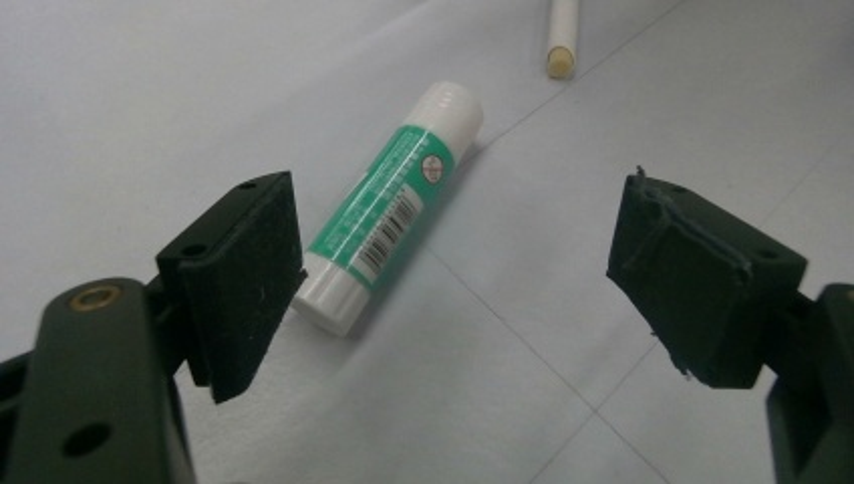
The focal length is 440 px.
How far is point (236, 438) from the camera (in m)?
0.13
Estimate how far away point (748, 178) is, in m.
0.16
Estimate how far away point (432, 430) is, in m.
0.13
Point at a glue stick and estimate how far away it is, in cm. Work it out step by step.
Position in the image: (353, 247)
Opposite edges: (357, 184), (416, 223)
Apparent span = √((416 − 357)² + (223 − 184)²) = 71 px
Actual span ≈ 2.3 cm
Depth = focal length × actual span / apparent span = 440 × 2.3 / 71 = 14.3 cm
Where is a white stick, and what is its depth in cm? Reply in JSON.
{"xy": [558, 51], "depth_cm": 18.8}
